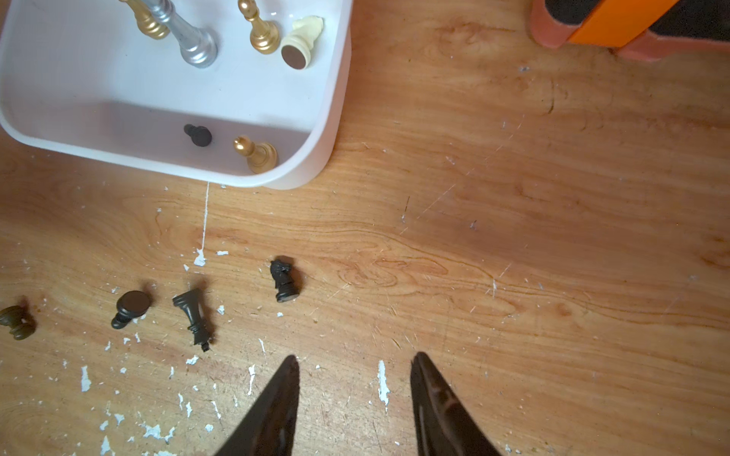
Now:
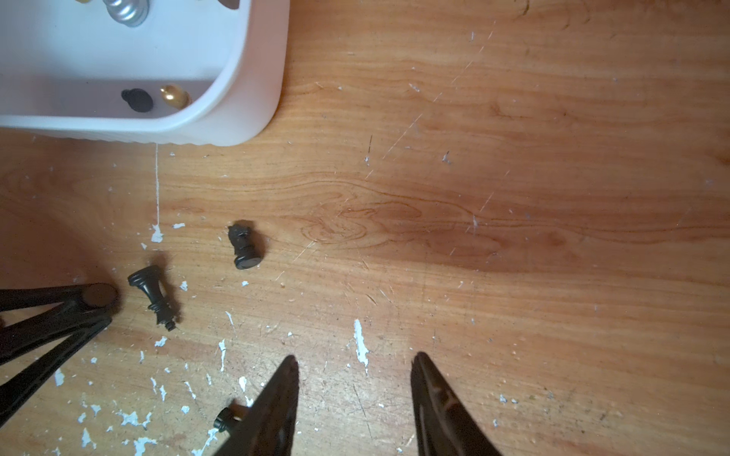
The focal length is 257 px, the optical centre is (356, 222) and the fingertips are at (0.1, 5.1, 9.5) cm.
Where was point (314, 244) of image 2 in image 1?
[348, 286]
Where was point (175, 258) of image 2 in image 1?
[215, 282]
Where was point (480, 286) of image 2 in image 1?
[494, 343]
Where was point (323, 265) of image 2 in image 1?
[355, 306]
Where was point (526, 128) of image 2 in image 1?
[544, 210]
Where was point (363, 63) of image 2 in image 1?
[407, 132]
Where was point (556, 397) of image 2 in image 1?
[555, 451]
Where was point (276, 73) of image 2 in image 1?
[333, 135]
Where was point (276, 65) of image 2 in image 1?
[335, 128]
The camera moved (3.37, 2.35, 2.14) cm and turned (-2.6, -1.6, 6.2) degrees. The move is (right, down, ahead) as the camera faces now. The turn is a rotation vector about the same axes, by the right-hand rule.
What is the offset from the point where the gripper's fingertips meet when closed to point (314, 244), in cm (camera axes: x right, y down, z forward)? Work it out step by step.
In image 1: (348, 286)
Lens distortion: small
Without the rotation = (348, 286) rotated by (2.6, 1.6, -6.2) degrees = (361, 274)
Parallax in x = 361 - 314 = 47 px
Pixels from centre = 361 - 356 = 5 px
Depth = (focal length × move right - pixels from centre × move ahead) / parallax = (257 × 3.37 - 5 × 2.14) / 47 = (866.09 - 10.7) / 47 = 855.39 / 47 = 18.2 cm
Right of the camera = (x - centre x) × depth / focal length = (314 - 356) × 18.2 / 257 = -3.0 cm
Down from the camera = (y - centre y) × depth / focal length = (244 - 222) × 18.2 / 257 = 1.6 cm
From the fingertips = (right, down, depth) - fingertips = (-3.0, 1.6, 18.2) - (0.1, 5.1, 9.5) = (-3.1, -3.5, 8.7) cm
If I closed now, would that point be between the fingertips? no
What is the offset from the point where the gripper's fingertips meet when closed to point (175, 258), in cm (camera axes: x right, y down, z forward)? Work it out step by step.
In image 1: (215, 282)
Lens distortion: small
Without the rotation = (215, 282) rotated by (2.6, 1.6, -6.2) degrees = (232, 283)
Parallax in x = 232 - 175 = 57 px
Pixels from centre = 232 - 356 = -124 px
Depth = (focal length × move right - pixels from centre × move ahead) / parallax = (257 × 3.37 - (-124) × 2.14) / 57 = (866.09 - (-265.36)) / 57 = 1131.45 / 57 = 19.9 cm
Right of the camera ≈ -14.2 cm
Down from the camera ≈ 2.6 cm
From the fingertips = (right, down, depth) - fingertips = (-14.2, 2.6, 19.9) - (0.1, 5.1, 9.5) = (-14.3, -2.5, 10.4) cm
If I closed now, would that point be between the fingertips? no
